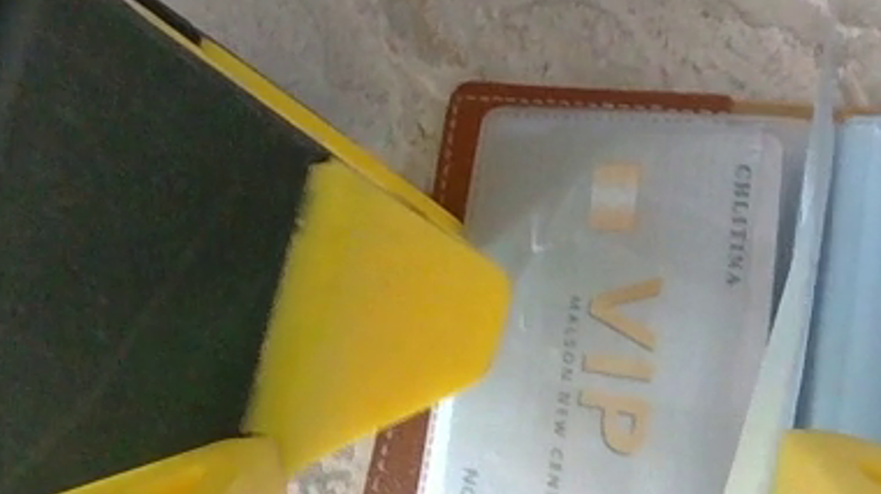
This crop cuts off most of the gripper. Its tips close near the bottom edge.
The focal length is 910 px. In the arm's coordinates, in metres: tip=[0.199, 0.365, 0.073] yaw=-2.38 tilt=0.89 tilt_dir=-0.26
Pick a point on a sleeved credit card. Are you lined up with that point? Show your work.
Sleeved credit card: pixel (622, 381)
Where the gripper would land if it went straight down: (723, 452)
Error right in the picture ≈ -0.017 m
Error up in the picture ≈ 0.011 m
Picture right, in the arm's axes = (cos(yaw), sin(yaw)) = (cos(-2.38), sin(-2.38)) = (-0.724, -0.690)
Picture up, in the arm's axes = (-sin(yaw), cos(yaw)) = (0.690, -0.724)
Move = error right · picture right + error up · picture up = -0.017 · (-0.724, -0.690) + 0.011 · (0.690, -0.724) = (0.020, 0.004) m
Goal = tip + move = (0.199, 0.365) + (0.020, 0.004) = (0.219, 0.369) m
Distance to move = √(0.020² + 0.004²) = 0.02040 m
Lined up (within 0.02 m)? 0.02040 ≥ 0.02, so no
